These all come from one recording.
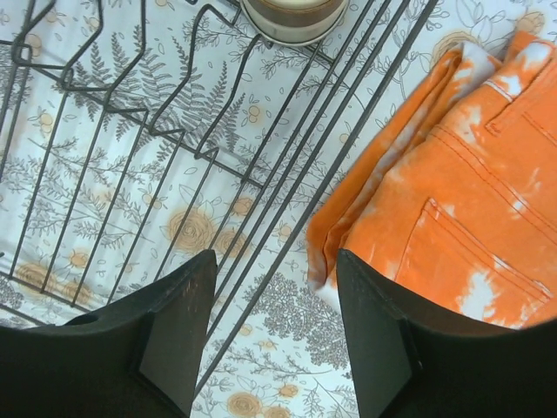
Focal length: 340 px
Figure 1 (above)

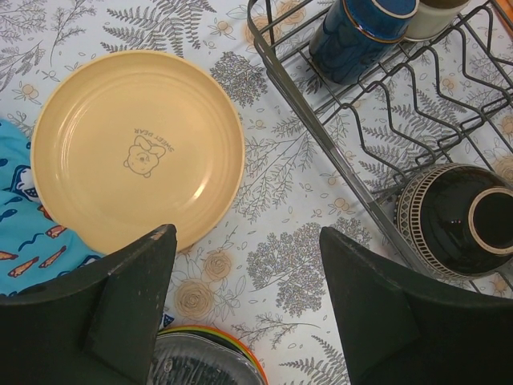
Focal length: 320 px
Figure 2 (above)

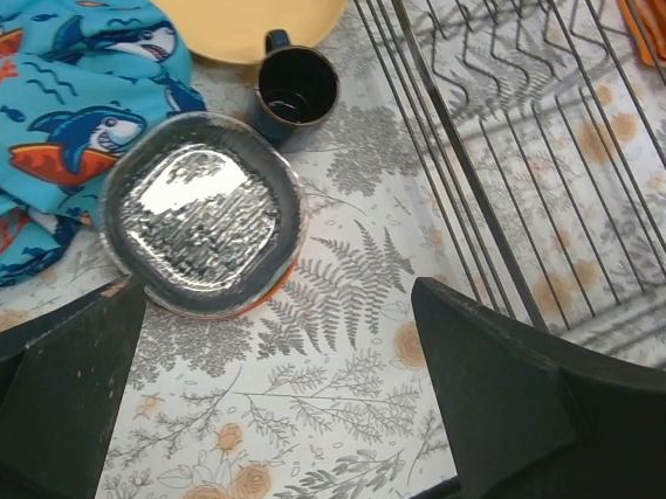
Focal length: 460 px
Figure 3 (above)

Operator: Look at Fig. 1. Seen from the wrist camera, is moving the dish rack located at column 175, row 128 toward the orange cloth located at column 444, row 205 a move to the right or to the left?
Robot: right
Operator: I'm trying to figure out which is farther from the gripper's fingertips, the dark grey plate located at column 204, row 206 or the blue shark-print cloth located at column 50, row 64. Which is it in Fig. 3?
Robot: blue shark-print cloth
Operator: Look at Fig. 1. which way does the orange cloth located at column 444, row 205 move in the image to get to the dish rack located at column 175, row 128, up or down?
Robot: up
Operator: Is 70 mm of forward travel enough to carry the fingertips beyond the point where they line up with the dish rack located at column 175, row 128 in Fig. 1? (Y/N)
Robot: N.
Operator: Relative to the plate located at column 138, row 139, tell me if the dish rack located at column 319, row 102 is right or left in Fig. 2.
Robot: right
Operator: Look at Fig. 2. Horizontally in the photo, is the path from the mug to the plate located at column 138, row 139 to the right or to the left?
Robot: left
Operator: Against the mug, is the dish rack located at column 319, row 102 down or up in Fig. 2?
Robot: down
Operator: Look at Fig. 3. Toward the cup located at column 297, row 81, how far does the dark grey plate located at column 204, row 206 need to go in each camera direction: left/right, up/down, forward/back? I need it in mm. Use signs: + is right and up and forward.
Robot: +73, +102, +13
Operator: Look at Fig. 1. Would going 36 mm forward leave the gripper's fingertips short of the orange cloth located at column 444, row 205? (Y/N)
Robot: Y.
